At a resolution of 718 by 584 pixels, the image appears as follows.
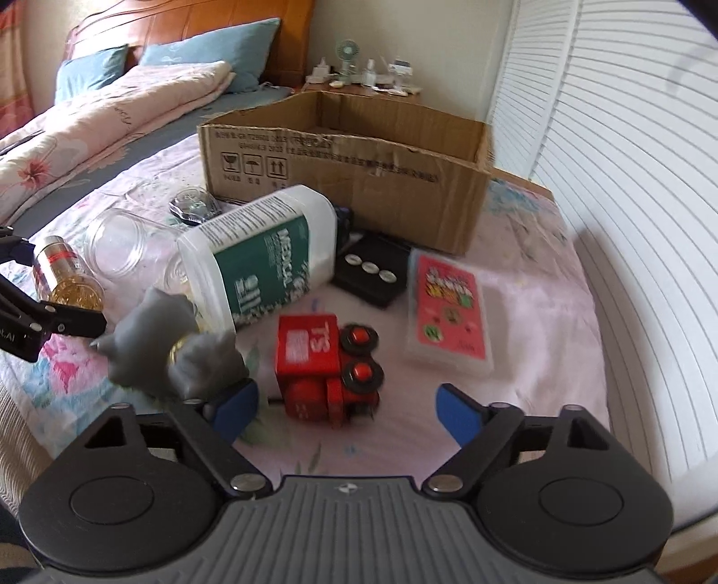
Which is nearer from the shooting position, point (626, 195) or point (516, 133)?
point (626, 195)

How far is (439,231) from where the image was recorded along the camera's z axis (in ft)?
0.801

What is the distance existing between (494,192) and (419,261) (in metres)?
0.230

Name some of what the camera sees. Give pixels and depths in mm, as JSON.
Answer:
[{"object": "red toy train", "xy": [328, 364], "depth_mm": 150}, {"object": "white medical bottle", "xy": [265, 264], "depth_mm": 170}, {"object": "grey rubber monster toy", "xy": [171, 351], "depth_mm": 135}]

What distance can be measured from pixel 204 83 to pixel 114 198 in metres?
0.886

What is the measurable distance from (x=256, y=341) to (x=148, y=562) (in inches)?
6.32

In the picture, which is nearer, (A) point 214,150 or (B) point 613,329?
(A) point 214,150

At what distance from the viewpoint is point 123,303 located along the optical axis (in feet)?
0.653

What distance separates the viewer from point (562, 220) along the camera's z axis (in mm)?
359

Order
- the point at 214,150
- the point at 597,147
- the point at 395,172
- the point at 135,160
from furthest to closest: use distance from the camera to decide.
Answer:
the point at 135,160, the point at 597,147, the point at 214,150, the point at 395,172

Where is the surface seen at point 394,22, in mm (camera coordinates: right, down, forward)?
(207, -1261, 1073)

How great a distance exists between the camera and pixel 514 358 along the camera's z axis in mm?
193

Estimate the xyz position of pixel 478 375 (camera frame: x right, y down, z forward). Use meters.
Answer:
(0.076, 0.039, 0.183)

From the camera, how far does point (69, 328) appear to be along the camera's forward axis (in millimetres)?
148

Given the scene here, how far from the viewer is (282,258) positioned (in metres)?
0.176

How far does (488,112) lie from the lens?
1.249 meters

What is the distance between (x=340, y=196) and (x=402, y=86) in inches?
49.32

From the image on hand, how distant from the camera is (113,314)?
191 millimetres
